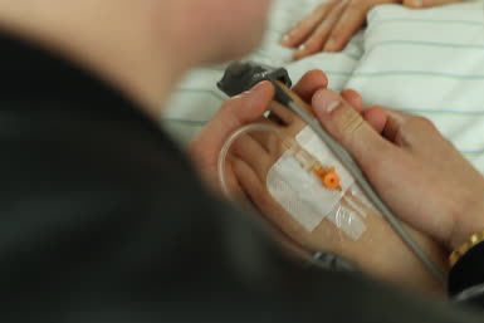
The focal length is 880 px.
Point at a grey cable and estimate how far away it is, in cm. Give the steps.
Pixel: (367, 189)
Opposite edges: (291, 99), (445, 283)
Size in the image = sqrt((445 - 291)^2 + (283 - 99)^2) = 240 px
True size: about 19.5 cm
Distance from the camera = focal length * true size / size in the image = 880 * 19.5 / 240 = 71.5 cm
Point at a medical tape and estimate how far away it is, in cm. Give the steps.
Pixel: (314, 191)
Opposite edges: (282, 155), (361, 234)
Size in the image = sqrt((361 - 282)^2 + (234 - 155)^2) = 112 px
True size: about 9.1 cm
Distance from the camera = focal length * true size / size in the image = 880 * 9.1 / 112 = 71.5 cm
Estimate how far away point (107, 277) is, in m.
0.388
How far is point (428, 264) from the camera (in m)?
0.677
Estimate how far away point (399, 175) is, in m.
0.706
